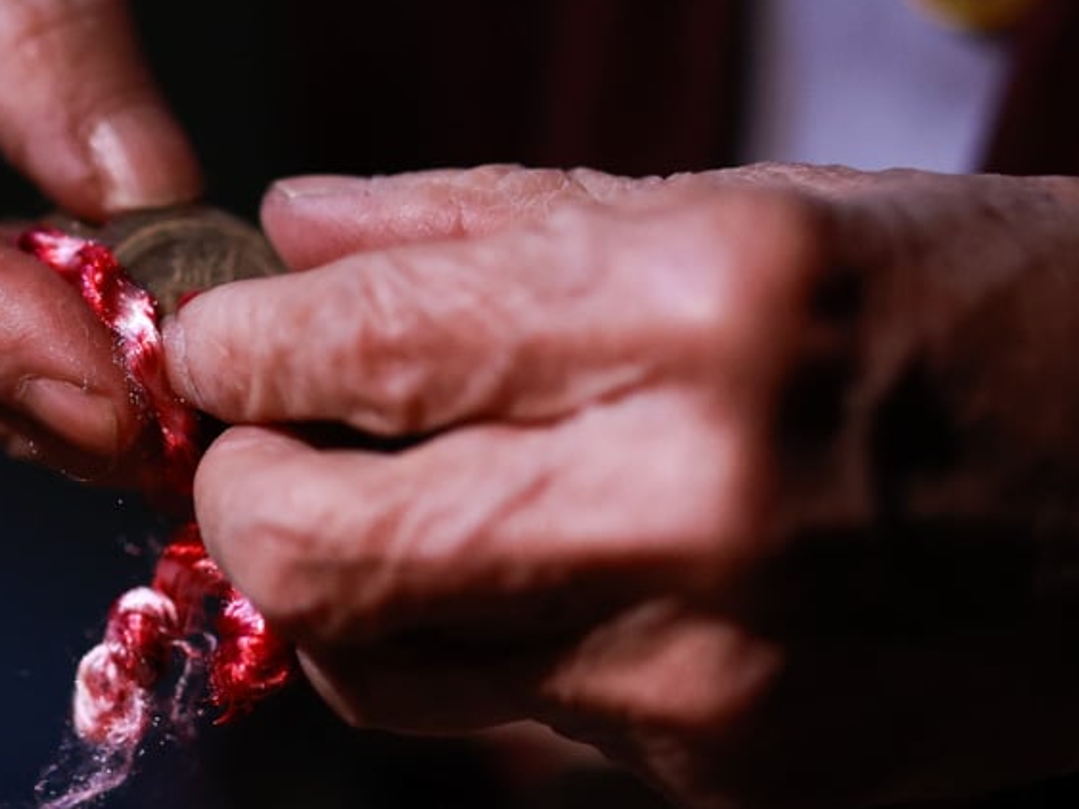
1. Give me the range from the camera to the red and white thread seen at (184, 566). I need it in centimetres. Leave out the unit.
19.6
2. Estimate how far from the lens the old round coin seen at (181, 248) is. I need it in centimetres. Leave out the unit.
20.7
